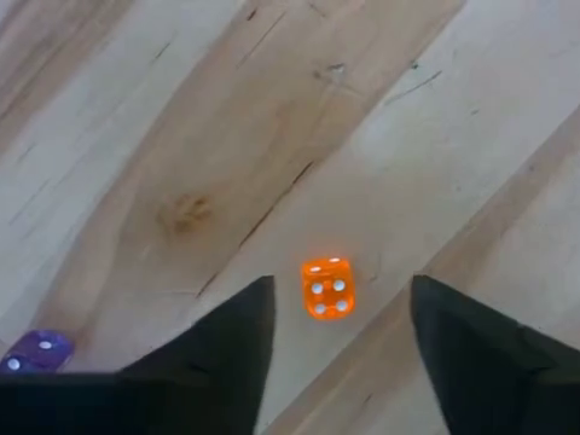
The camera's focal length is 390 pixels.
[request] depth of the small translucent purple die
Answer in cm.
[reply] 12.5 centimeters
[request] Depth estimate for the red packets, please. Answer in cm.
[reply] The camera can't see the red packets from here.
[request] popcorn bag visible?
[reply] No
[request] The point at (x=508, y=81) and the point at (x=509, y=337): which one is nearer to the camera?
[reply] The point at (x=509, y=337)
